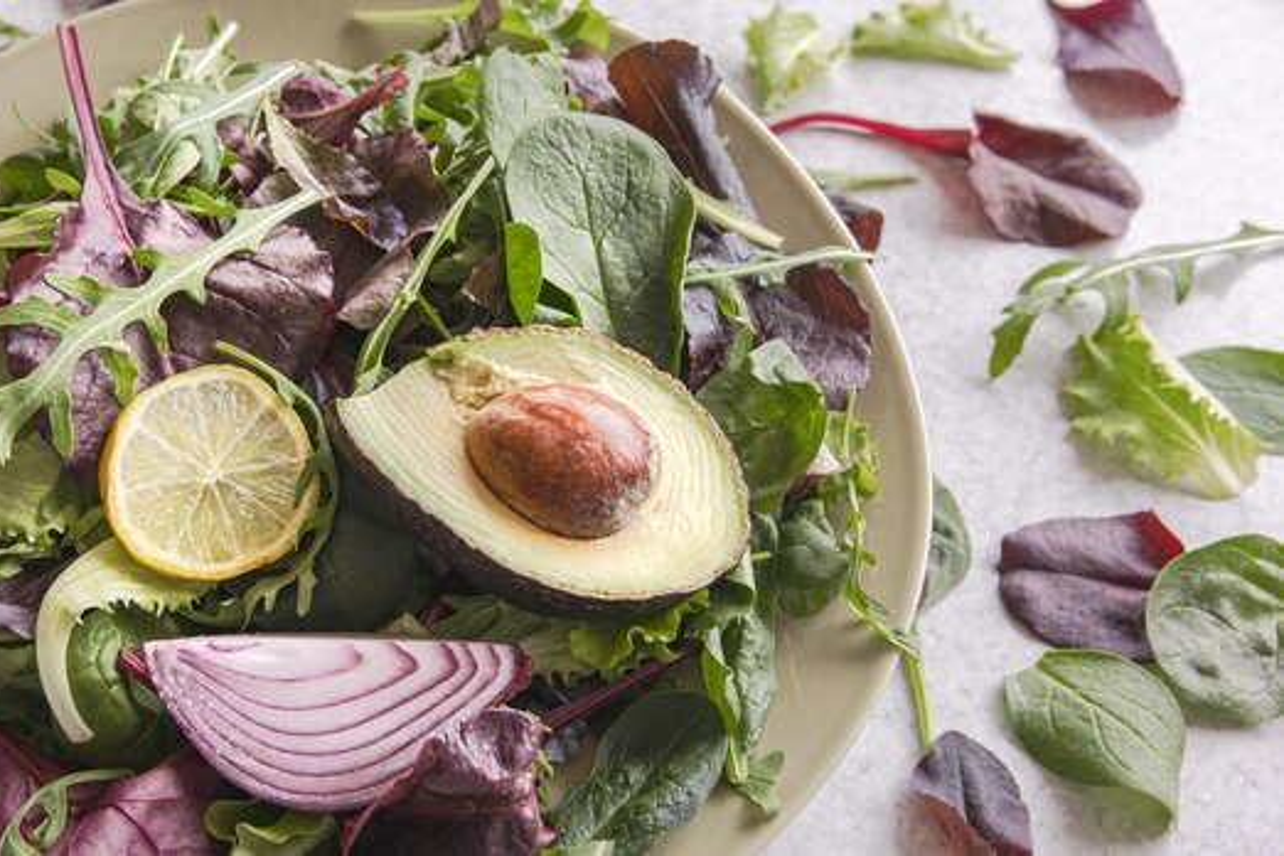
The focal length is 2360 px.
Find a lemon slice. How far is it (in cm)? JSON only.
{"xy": [207, 475], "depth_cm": 54.7}
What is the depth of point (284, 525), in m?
0.548
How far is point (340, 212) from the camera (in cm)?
59.0
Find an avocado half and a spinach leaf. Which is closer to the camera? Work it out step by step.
Avocado half: pixel (517, 544), depth ≈ 53.3 cm
Spinach leaf: pixel (608, 225), depth ≈ 59.0 cm
Comparison: 53.3 < 59.0
Answer: avocado half
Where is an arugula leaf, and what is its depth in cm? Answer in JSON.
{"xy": [111, 323], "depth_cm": 55.0}
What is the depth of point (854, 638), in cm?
57.8
